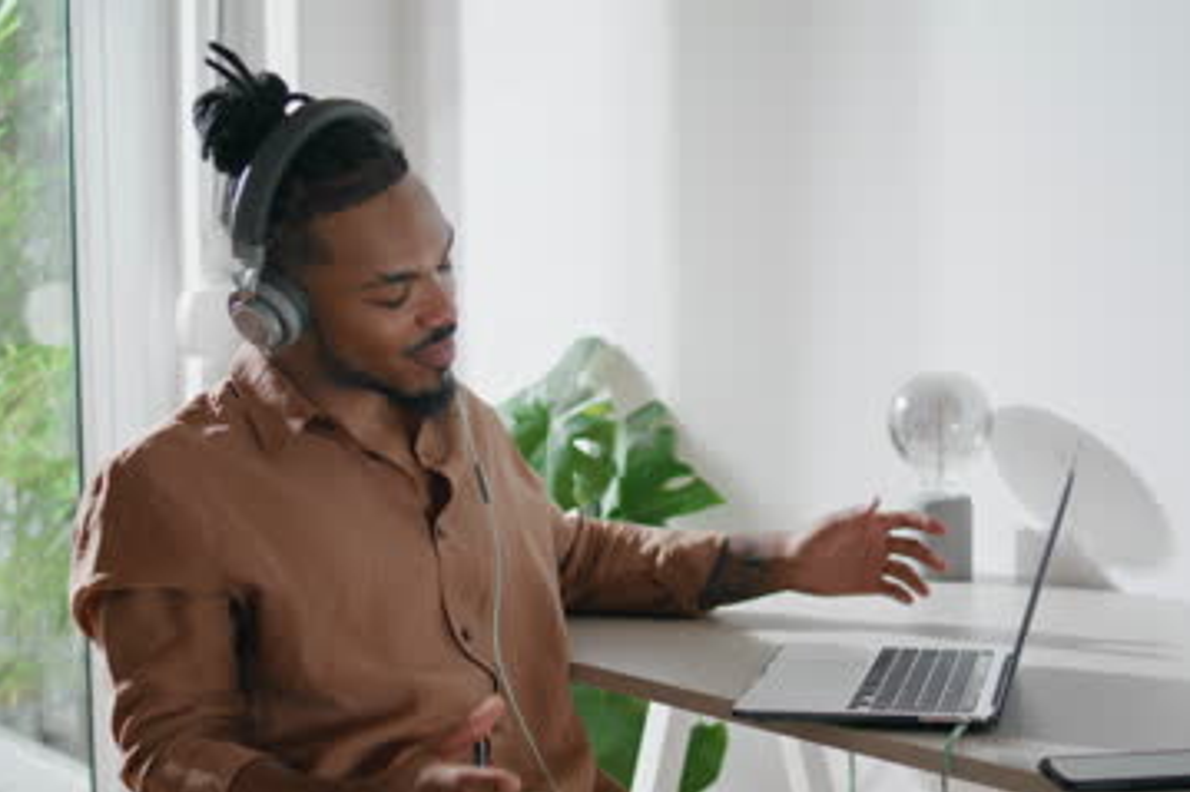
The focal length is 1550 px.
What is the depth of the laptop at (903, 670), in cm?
122.7
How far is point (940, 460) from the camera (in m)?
1.73
